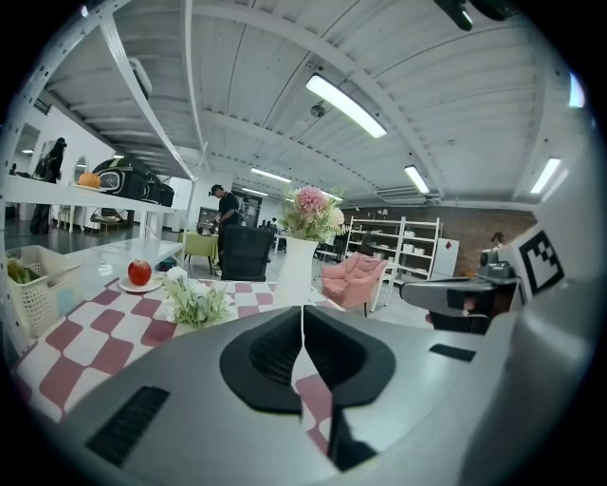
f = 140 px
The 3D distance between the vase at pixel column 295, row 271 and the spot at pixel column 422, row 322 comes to 2.72 meters.
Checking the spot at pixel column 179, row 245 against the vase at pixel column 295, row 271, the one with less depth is the vase at pixel column 295, row 271.
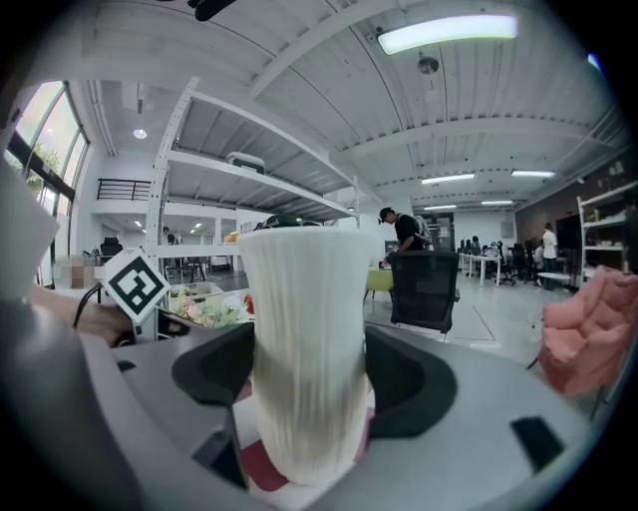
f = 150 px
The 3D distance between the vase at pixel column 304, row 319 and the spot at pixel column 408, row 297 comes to 1.23 meters.
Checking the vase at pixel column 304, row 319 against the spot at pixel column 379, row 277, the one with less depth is the vase at pixel column 304, row 319.
